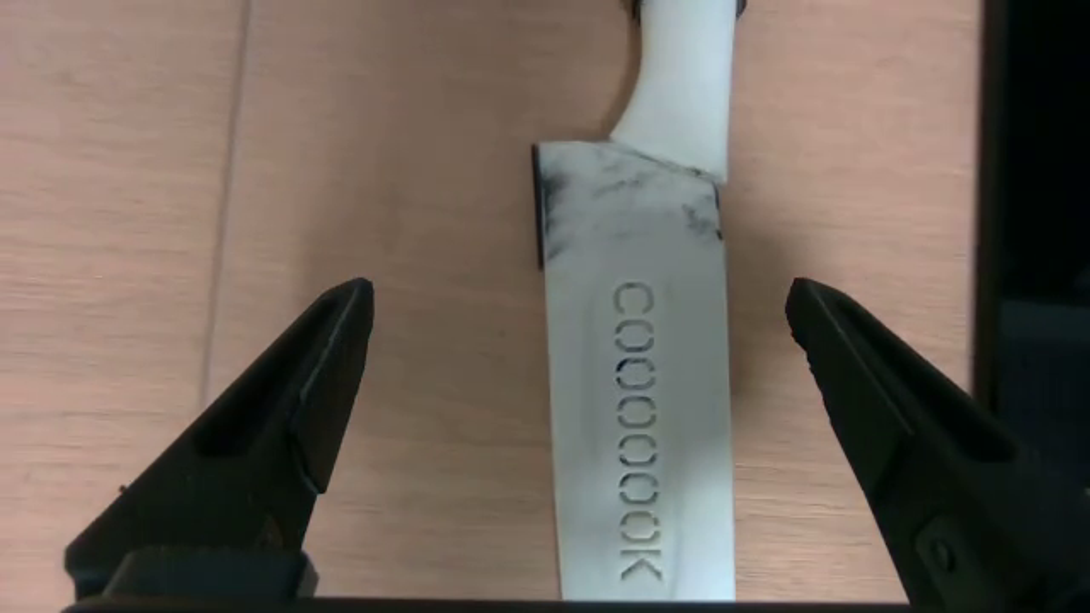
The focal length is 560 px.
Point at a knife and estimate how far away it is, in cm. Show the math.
Location: (656, 426)
Edge pixels: (545, 300), (725, 300)
Size in the image = 725 − 545 = 180 px
True size ≈ 4.5 cm
Distance = focal length × true size ÷ size in the image = 560 × 4.5 ÷ 180 = 14.0 cm
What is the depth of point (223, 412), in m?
0.083
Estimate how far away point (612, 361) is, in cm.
13.6
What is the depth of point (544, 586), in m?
0.141
